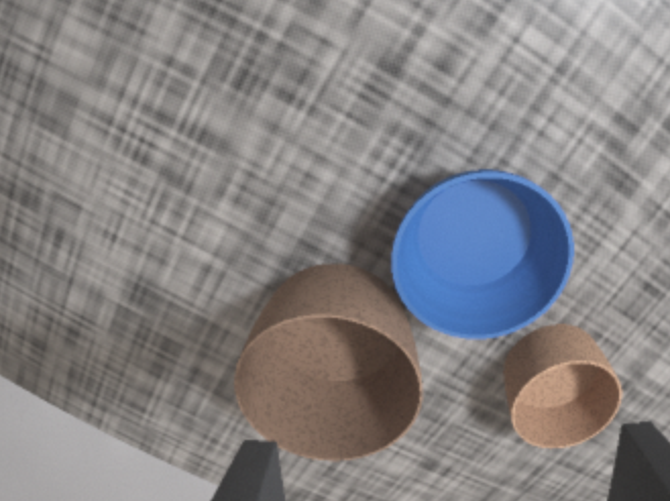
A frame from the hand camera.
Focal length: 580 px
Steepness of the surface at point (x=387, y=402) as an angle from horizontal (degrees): 84°
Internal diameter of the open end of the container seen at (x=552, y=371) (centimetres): 6.3 cm
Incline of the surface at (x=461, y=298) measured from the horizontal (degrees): 63°
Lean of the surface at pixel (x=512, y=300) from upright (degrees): 22°
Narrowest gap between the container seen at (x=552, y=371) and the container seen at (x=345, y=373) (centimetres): 5.8 cm
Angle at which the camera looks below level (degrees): 64°
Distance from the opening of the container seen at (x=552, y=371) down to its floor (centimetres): 3.5 cm
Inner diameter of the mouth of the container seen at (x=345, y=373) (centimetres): 9.0 cm
